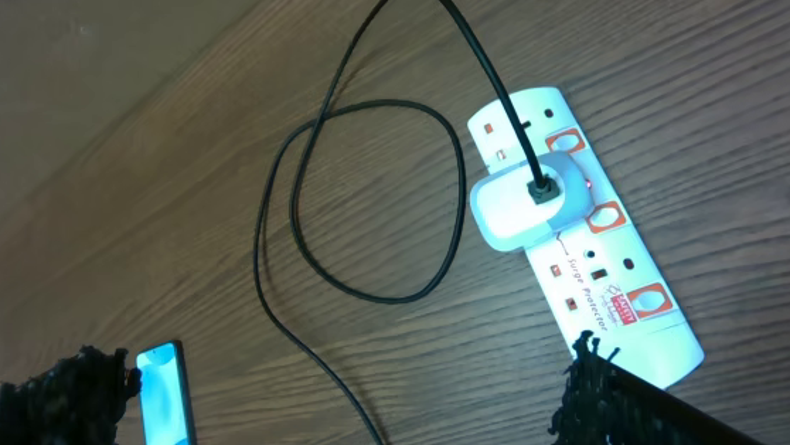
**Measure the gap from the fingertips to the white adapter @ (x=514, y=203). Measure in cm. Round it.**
About 22 centimeters

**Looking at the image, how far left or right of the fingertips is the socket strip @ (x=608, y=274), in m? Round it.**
Right 0.16 meters

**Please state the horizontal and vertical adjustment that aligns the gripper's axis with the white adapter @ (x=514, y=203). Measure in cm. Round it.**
Right 10 centimeters, down 4 centimeters

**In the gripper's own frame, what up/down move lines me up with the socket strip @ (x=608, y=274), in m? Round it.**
Down 0.08 meters

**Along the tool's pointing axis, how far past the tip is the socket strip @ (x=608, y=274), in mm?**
About 167 millimeters

